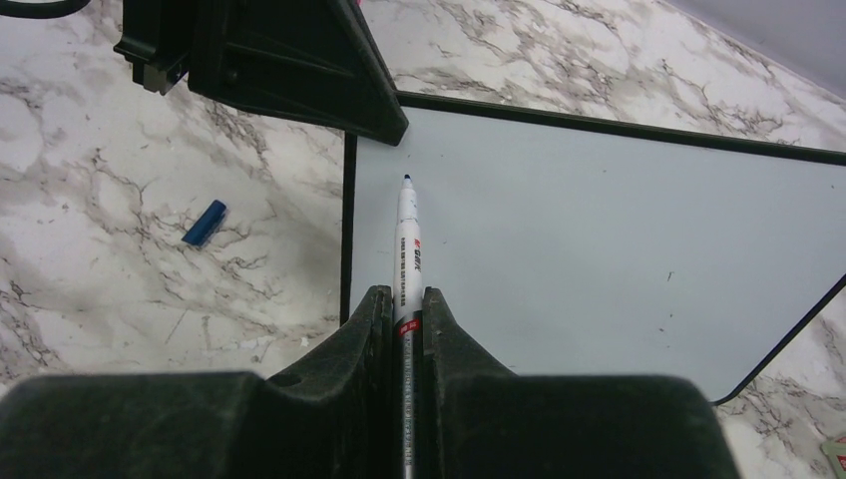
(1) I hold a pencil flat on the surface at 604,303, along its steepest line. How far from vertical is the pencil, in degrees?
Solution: ~35 degrees
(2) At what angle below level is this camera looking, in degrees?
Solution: ~71 degrees
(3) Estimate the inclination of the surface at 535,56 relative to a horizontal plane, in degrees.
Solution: ~0 degrees
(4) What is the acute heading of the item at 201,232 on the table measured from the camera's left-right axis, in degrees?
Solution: ~59 degrees
